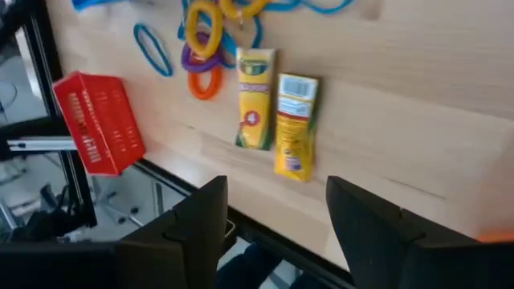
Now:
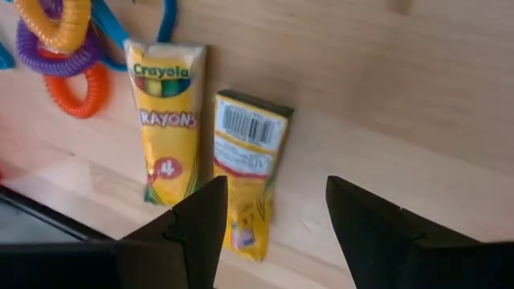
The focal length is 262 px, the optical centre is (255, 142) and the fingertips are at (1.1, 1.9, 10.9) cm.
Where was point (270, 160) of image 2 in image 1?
[309, 106]
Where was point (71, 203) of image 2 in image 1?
[183, 165]
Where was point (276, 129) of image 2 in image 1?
[312, 86]
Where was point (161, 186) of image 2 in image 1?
[247, 131]
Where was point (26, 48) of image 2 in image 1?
[184, 60]
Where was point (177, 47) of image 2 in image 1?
[261, 50]
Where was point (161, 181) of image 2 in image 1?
[247, 127]
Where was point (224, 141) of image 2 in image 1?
[284, 98]
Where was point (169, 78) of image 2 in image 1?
[256, 65]
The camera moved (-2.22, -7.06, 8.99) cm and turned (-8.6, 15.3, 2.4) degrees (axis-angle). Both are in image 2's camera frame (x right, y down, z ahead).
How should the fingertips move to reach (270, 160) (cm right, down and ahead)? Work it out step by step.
Same point in image 1: (309, 106)
Lens distortion: small
With the camera's turn undone = (309, 106) rotated by (8.6, -15.3, -2.4) degrees = (236, 65)
Parallax in y = 65 - 160 = -95 px
Pixels from centre = 65 - 142 = -77 px
Depth = (focal length * move down - pixels from centre * move ahead) / parallax = (262 * (-7.06) - (-77) * 8.99) / (-95) = (-1849.72 - (-692.23)) / (-95) = -1157.49 / (-95) = 12.2 cm
Right of the camera = (x - centre x) * depth / focal length = (270 - 255) * 12.2 / 262 = 0.7 cm
Down from the camera = (y - centre y) * depth / focal length = (160 - 142) * 12.2 / 262 = 0.8 cm
Offset = (right, down, depth) - fingertips = (0.7, 0.8, 12.2) - (1.1, 1.9, 10.9) = (-0.4, -1.1, 1.3) cm
Would the fingertips close on that exact spot? no
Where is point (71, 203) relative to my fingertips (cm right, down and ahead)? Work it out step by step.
Same point in image 1: (183, 165)
Lens distortion: small
With the camera's turn undone = (183, 165) rotated by (8.6, -15.3, -2.4) degrees = (100, 131)
Parallax in y = 131 - 203 = -72 px
Pixels from centre = 131 - 142 = -11 px
Depth = (focal length * move down - pixels from centre * move ahead) / parallax = (262 * (-7.06) - (-11) * 8.99) / (-72) = (-1849.72 - (-98.89)) / (-72) = -1750.83 / (-72) = 24.3 cm
Right of the camera ≈ -17.3 cm
Down from the camera ≈ 5.7 cm
Offset = (right, down, depth) - fingertips = (-17.3, 5.7, 24.3) - (1.1, 1.9, 10.9) = (-18.4, 3.8, 13.4) cm
Would the fingertips close on that exact spot? no
